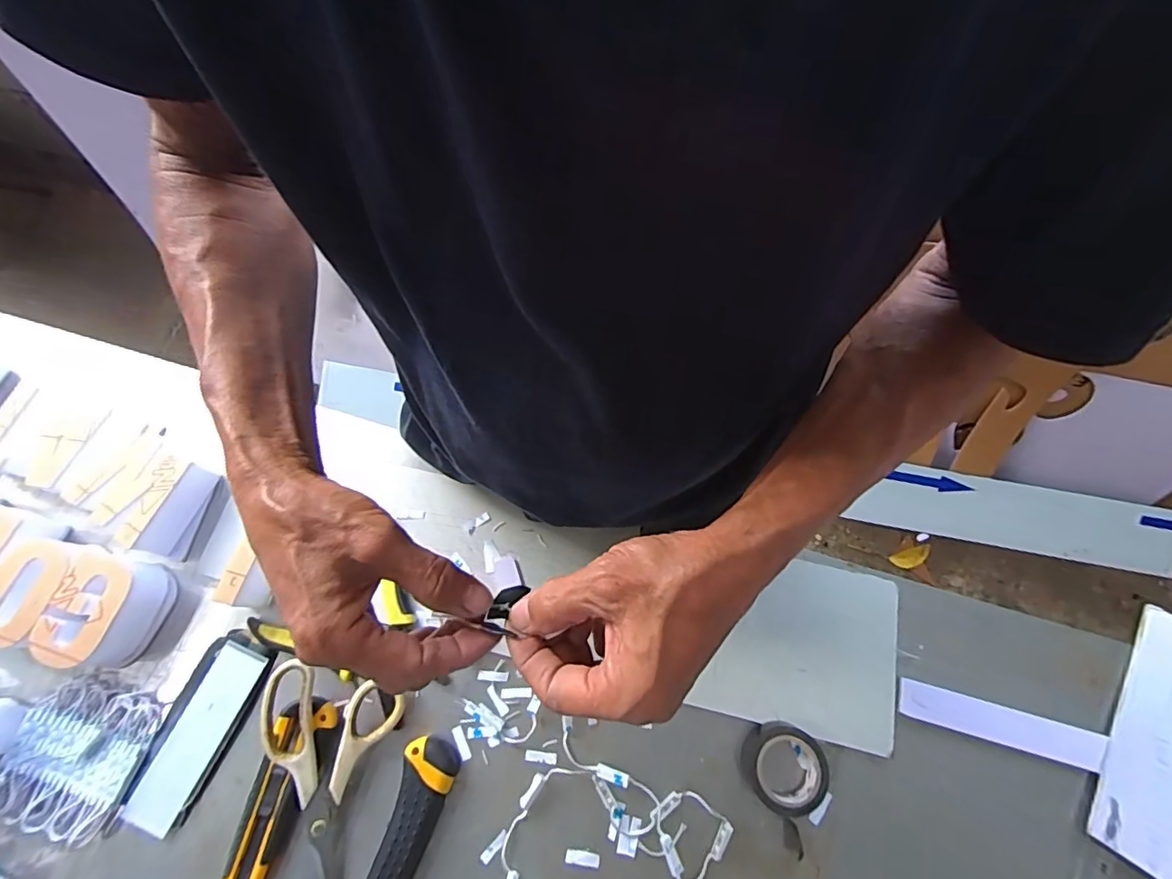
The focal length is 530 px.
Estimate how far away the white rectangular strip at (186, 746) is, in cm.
42.3
